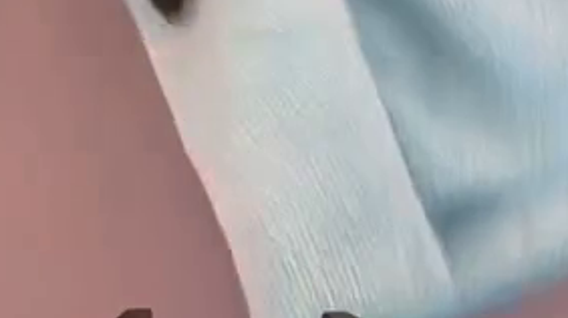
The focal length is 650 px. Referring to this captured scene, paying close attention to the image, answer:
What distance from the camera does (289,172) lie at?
18.2 centimetres

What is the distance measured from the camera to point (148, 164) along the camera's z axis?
227 mm

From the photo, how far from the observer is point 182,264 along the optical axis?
21.1 cm

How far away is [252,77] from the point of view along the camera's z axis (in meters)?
0.187

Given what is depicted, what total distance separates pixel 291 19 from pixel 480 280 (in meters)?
0.088

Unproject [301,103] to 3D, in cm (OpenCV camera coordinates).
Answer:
(0.4, -1.5, 18.5)

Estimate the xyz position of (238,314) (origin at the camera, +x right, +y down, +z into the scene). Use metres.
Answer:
(-0.014, 0.049, 0.201)

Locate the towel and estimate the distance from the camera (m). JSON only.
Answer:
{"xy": [430, 87], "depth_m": 0.204}

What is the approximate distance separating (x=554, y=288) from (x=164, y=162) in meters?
0.125

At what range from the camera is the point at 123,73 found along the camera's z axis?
0.790 ft

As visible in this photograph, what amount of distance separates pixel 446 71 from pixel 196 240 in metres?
0.091

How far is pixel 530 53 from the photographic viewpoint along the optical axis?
0.653 ft

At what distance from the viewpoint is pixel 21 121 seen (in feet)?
0.811

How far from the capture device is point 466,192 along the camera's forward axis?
19.3 cm

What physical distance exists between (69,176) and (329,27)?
109 millimetres
